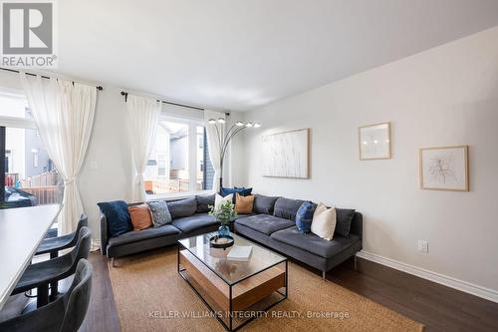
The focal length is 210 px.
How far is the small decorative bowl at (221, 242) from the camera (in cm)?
233.2
